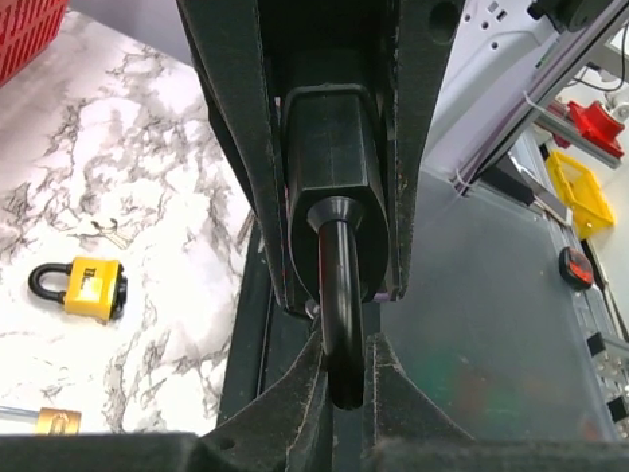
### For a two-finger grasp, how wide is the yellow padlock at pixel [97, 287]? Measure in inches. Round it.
~2 inches

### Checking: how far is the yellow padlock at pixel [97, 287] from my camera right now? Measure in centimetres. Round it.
~42 centimetres

